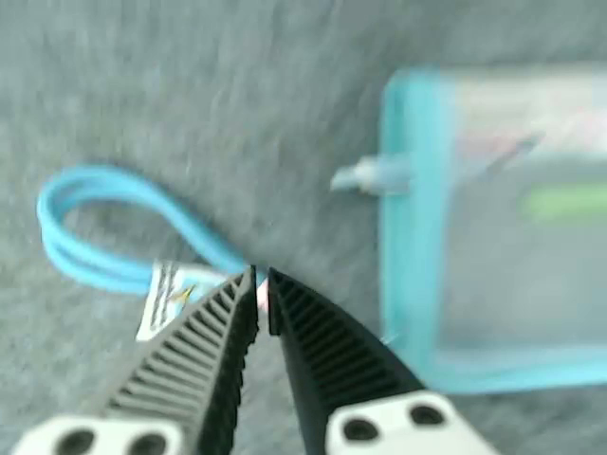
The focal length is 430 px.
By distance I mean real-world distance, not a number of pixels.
how far away is pixel x=577, y=245 from pixel x=324, y=200
=> 10 centimetres
Depth estimate for pixel x=577, y=245, please.
=> 18 centimetres
Would pixel x=324, y=200 be more than 7.1 centimetres from the camera in this shot?
=> Yes
Distance from pixel x=211, y=420 to pixel x=462, y=284?
=> 13 centimetres
Tell me the distance from the viewpoint to pixel x=296, y=51.
=> 17 centimetres
What is the distance between the camera and pixel x=317, y=185?
=> 17 centimetres
